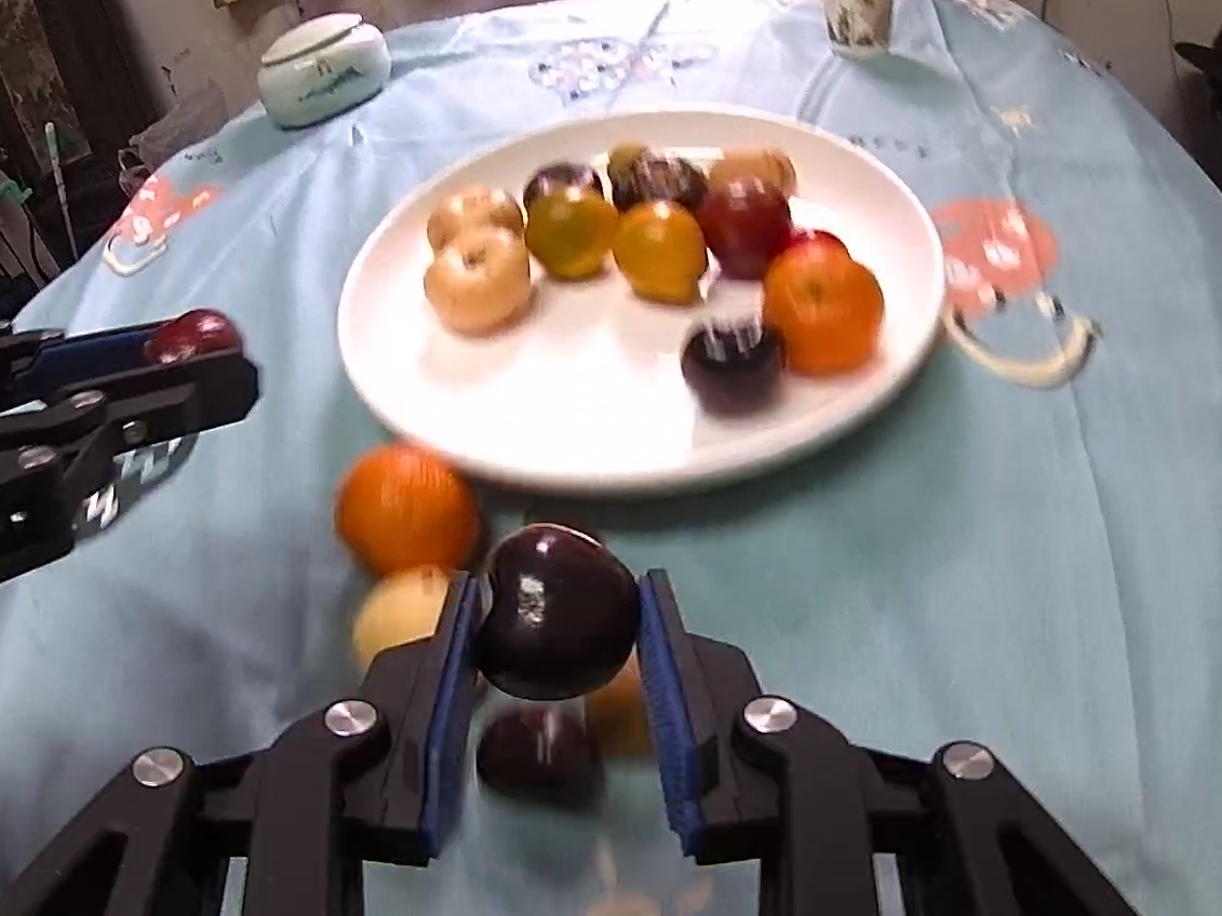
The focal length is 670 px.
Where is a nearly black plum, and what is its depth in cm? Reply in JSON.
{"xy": [556, 632], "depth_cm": 10.8}
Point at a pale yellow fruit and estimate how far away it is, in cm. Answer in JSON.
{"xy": [400, 613], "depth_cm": 17.2}
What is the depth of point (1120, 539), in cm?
16.0
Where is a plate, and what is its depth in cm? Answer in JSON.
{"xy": [574, 398], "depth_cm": 24.9}
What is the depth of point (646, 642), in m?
0.10
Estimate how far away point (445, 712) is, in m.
0.08
